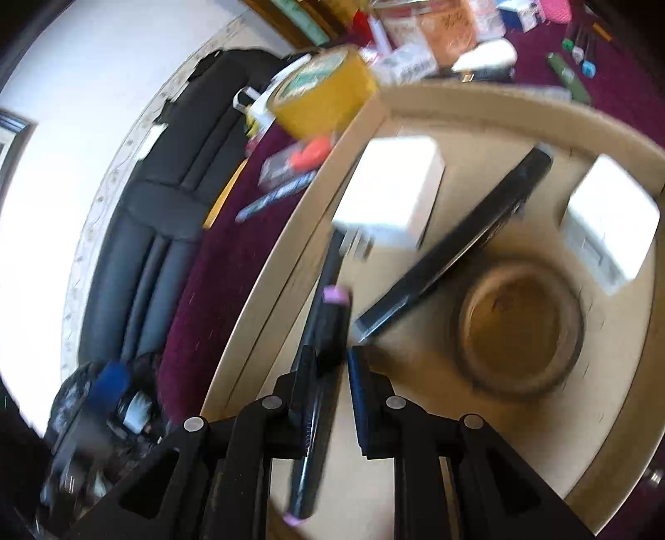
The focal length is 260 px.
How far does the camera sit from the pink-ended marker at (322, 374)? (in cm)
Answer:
Approx. 11.7 centimeters
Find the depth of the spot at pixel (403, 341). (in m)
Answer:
Approx. 0.107 meters
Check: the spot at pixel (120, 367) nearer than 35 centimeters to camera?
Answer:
No
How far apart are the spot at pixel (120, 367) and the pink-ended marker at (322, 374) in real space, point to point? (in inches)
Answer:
Approx. 33.7 inches
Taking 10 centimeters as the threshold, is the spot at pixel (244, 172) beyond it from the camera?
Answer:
Yes
